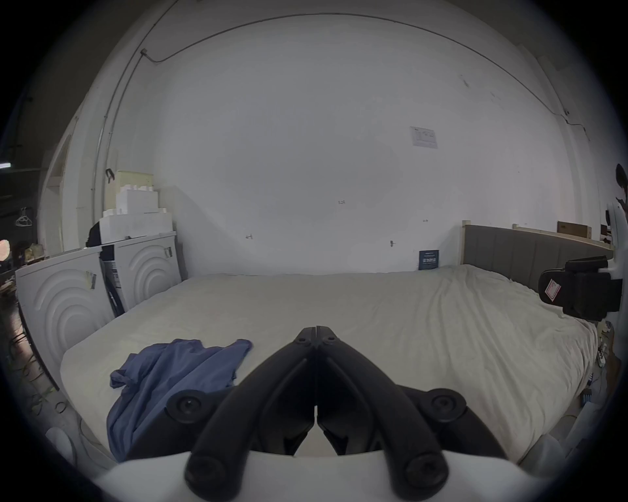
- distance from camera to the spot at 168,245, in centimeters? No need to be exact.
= 107
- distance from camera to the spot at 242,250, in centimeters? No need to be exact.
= 126
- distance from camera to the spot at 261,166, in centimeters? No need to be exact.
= 116
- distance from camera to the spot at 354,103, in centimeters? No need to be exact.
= 104
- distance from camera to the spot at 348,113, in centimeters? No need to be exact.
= 107
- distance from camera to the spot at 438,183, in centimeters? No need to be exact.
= 112
